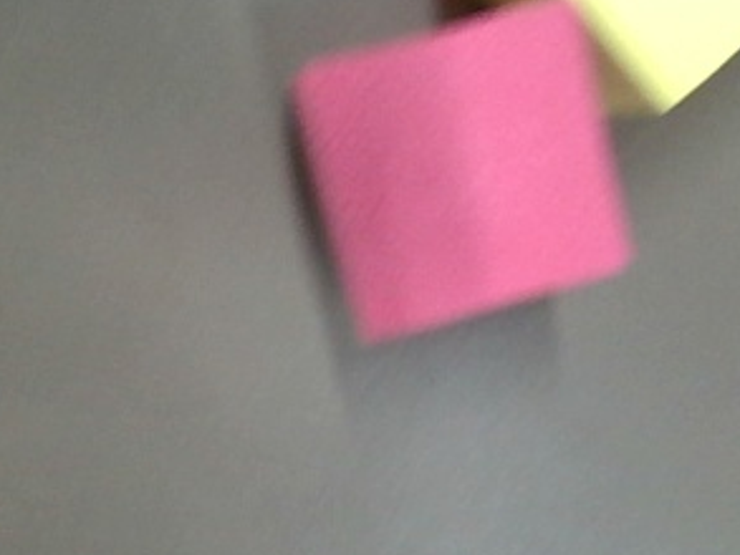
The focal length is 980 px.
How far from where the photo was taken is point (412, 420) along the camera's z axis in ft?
0.91

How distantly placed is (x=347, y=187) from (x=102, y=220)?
0.09 m

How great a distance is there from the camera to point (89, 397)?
268 mm

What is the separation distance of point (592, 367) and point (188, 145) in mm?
128

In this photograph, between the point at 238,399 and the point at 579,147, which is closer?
the point at 579,147

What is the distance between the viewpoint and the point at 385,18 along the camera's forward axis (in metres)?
0.26

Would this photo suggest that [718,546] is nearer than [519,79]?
No

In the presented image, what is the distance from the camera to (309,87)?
0.20 metres

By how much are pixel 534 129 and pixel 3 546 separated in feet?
0.61

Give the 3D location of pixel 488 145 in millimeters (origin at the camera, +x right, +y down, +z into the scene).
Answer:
(25, -28, 208)

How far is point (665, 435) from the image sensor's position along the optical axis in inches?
11.22

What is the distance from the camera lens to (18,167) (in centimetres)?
25.7

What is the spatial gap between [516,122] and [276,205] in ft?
0.27

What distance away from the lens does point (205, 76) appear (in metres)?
0.26

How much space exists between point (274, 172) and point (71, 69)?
5.9 centimetres

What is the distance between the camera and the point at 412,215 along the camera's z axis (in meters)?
0.21

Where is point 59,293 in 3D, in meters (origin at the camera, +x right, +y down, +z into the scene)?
(-0.085, 0.004, 0.263)

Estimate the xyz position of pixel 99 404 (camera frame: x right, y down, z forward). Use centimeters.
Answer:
(-7.5, 3.6, 26.9)

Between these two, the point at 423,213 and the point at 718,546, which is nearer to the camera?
the point at 423,213

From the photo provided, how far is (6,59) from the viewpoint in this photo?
253 mm

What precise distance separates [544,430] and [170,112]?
0.14 meters
